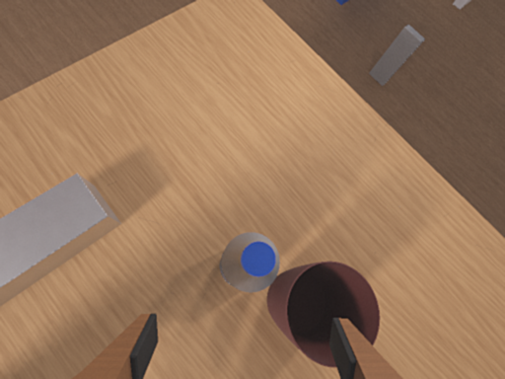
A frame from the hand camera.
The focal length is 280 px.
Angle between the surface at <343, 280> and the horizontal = 88°
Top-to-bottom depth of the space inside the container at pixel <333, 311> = 12.8 centimetres
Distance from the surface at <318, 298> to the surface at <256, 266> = 20.6 centimetres
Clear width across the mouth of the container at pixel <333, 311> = 9.5 centimetres
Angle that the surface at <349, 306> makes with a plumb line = 2°
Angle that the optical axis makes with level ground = 71°
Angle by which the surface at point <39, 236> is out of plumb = 90°
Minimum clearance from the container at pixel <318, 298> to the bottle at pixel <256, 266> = 1.5 centimetres
